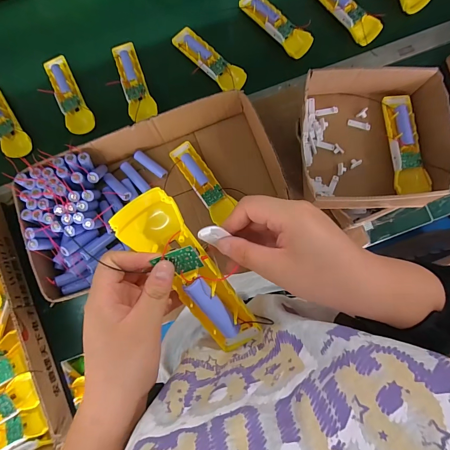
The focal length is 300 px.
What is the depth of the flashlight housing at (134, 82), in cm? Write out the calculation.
Edge pixels: (119, 45), (146, 119)
Physical span ≈ 15.0 cm
Span in the image = √((146 - 119)² + (119 - 45)²) = 79 px
Distance = focal length × physical span / span in the image = 300 × 15.0 / 79 = 57.0 cm
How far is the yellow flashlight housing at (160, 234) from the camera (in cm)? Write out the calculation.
Edge pixels: (127, 203), (252, 337)
Physical span ≈ 15.2 cm
Span in the image = √((252 - 127)² + (337 - 203)²) = 183 px
Distance = focal length × physical span / span in the image = 300 × 15.2 / 183 = 24.9 cm
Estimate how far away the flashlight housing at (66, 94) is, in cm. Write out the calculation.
Edge pixels: (49, 59), (86, 134)
Physical span ≈ 15.8 cm
Span in the image = √((86 - 49)² + (134 - 59)²) = 84 px
Distance = focal length × physical span / span in the image = 300 × 15.8 / 84 = 56.4 cm
